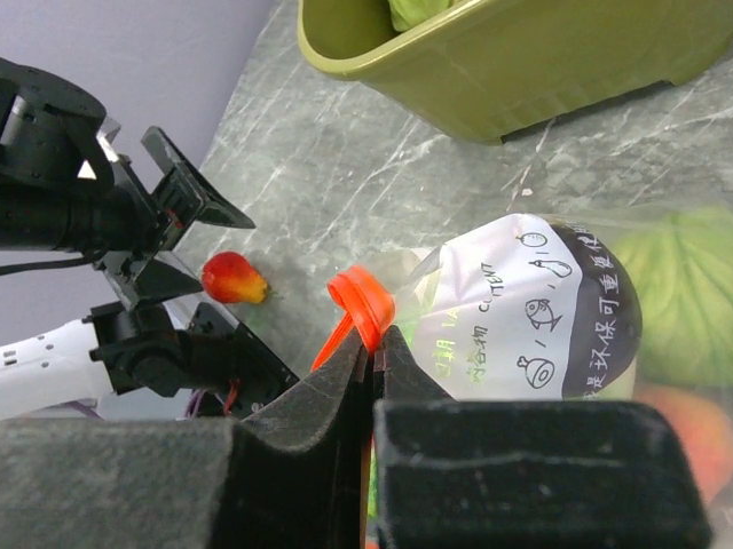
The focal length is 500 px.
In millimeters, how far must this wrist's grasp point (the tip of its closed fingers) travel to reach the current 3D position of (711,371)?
184

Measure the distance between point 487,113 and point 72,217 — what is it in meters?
0.310

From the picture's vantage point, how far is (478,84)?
12.25 inches

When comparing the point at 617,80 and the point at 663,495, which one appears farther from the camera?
the point at 617,80

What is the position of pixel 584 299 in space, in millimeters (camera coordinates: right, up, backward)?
(70, -8, -154)

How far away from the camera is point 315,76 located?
23.92 inches

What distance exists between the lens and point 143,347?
463mm

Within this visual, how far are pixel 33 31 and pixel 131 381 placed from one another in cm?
42.7

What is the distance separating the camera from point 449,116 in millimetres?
355

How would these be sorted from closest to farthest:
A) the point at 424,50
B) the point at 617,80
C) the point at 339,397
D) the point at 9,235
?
the point at 339,397
the point at 424,50
the point at 617,80
the point at 9,235

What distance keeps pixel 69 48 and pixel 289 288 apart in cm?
40.0

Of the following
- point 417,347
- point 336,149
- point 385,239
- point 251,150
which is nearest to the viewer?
point 417,347

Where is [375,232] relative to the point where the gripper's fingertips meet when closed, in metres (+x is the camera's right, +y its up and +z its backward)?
(0.006, 0.059, -0.337)

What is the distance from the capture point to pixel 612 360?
158 mm

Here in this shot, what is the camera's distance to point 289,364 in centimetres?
52.7

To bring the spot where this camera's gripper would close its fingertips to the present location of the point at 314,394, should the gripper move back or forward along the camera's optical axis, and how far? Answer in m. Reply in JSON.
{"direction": "back", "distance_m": 0.055}

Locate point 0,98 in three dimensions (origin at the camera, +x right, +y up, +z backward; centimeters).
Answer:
(-22.7, 10.9, -31.9)

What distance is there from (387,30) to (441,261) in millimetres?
321

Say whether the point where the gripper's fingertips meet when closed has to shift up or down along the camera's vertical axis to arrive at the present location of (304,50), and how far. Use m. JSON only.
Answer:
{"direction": "up", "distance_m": 0.166}

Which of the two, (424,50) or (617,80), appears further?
(617,80)

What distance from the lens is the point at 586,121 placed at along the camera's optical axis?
366 millimetres

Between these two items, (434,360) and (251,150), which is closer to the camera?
(434,360)

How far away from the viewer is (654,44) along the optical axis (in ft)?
0.910

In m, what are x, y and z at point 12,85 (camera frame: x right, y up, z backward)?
(-0.221, 0.118, -0.320)

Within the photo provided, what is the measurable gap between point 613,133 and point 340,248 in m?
0.273

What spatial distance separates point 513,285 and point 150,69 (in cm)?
68.1

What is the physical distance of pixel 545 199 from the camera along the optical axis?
1.229 feet
